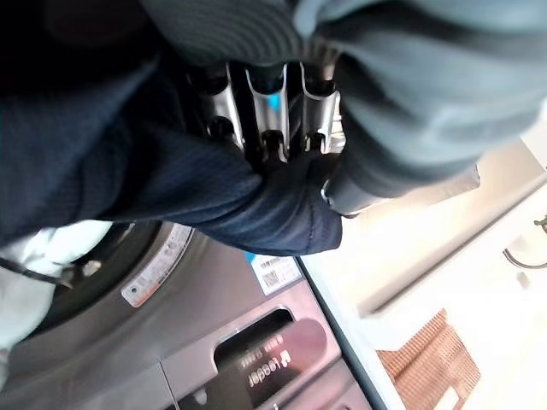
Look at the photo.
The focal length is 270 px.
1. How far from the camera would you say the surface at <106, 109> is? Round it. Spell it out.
Eight centimetres
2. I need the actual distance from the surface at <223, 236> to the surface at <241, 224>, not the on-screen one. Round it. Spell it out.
One centimetre
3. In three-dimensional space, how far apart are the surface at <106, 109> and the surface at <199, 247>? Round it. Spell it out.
Twenty-eight centimetres
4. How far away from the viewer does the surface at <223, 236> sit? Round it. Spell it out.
Ten centimetres
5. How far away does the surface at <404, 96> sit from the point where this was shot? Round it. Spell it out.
Six centimetres
